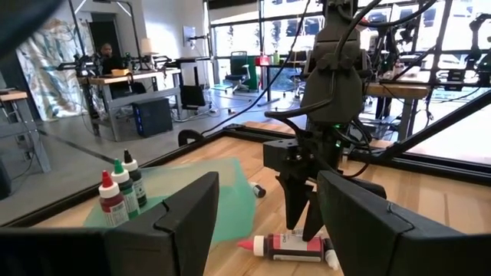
Where would you grab the red cap at (106, 179), its left or right side, to pull it in toward the middle of the image? Right
Moving sideways at a steady speed, the red cap at (106, 179) would exit the picture slowest by heading which way, left or right? Right
Suppose the picture is shown in a mirror. Does the red-capped food coloring bottle at (113, 205) then appear on the right? Yes
